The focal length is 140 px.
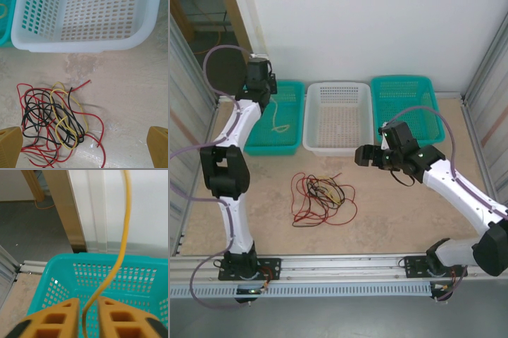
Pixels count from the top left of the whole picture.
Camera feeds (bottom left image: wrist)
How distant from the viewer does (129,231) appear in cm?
33.8

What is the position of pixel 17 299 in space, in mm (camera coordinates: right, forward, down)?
(-181, 369, 123)

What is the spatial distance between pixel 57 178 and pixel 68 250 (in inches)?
48.21

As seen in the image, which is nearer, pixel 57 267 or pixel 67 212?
pixel 57 267

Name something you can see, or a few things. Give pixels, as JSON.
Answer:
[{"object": "yellow cable", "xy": [125, 233]}]

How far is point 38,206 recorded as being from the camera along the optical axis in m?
2.103

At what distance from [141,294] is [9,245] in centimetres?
177.0

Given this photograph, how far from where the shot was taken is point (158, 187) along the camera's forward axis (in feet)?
0.772

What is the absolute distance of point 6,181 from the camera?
196.1 centimetres

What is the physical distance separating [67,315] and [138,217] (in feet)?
0.938

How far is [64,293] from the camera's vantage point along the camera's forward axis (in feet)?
1.021

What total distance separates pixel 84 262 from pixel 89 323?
134mm

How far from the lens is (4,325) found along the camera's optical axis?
1.100ft

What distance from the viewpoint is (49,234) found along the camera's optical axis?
1669mm

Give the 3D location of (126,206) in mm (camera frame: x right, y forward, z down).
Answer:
(86, 274, -98)

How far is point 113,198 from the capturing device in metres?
0.274

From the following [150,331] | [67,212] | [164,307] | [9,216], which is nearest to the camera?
[150,331]

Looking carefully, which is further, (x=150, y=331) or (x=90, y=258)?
(x=90, y=258)
